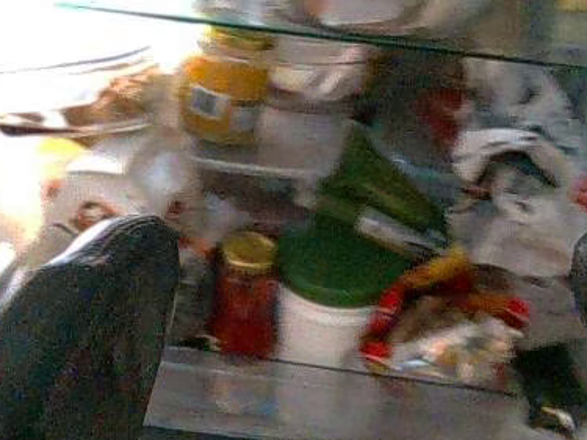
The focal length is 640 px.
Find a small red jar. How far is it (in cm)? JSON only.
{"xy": [244, 290], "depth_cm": 45.8}
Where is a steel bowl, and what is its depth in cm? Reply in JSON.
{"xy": [351, 3], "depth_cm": 30.5}
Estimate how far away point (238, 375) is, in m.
0.494
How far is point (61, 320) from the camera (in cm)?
6.5
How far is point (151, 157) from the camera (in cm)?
42.2
